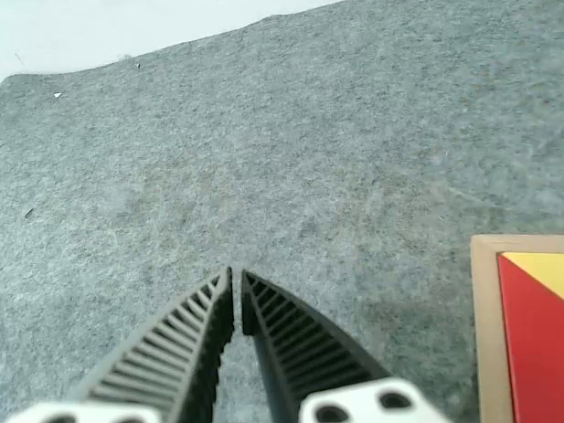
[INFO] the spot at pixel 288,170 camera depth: 9.9 in.
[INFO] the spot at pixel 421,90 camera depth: 10.0 in.
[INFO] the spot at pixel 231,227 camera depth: 9.5 in.
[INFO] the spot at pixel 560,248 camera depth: 6.8 in.
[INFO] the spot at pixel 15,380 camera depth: 9.1 in.
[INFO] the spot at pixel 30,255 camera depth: 11.3 in.
